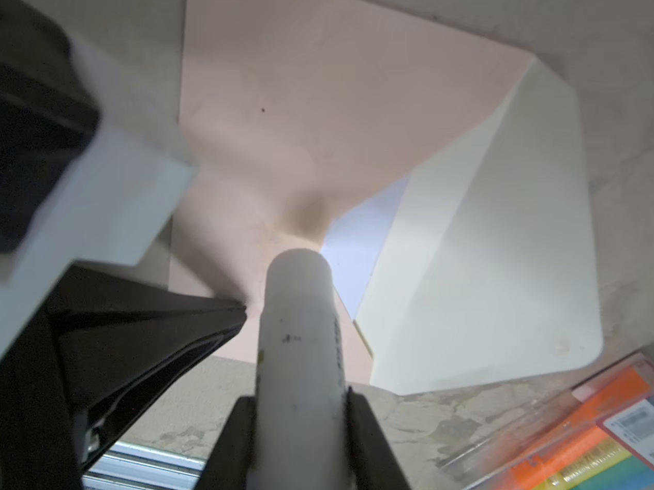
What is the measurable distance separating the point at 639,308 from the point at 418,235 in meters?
0.118

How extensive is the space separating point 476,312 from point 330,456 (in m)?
0.121

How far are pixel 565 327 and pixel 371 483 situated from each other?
6.25 inches

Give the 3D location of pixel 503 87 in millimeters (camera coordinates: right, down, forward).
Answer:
(60, -51, 122)

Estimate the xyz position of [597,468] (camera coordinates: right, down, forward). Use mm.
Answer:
(154, 119, 221)

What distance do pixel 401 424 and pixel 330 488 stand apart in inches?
6.34

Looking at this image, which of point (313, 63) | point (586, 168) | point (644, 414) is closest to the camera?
point (313, 63)

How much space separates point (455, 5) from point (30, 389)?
157 mm

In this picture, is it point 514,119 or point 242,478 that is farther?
point 514,119

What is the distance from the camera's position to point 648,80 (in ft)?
0.410

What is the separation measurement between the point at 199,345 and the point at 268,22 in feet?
0.370

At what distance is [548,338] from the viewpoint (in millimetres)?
187

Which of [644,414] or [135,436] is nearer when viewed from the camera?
[644,414]

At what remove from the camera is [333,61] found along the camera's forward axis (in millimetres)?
113

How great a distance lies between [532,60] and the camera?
119 mm

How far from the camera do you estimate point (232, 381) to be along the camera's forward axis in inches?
7.64

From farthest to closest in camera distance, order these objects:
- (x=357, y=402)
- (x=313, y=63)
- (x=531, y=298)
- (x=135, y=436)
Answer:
(x=135, y=436) > (x=531, y=298) > (x=313, y=63) > (x=357, y=402)

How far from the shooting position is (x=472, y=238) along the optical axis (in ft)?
0.503

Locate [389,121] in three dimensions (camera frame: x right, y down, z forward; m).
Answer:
(0.022, -0.042, 0.125)

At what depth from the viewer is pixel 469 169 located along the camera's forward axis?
13.7 centimetres

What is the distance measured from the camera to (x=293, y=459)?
7.6cm

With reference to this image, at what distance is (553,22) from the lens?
0.371 ft

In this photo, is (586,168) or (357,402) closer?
(357,402)
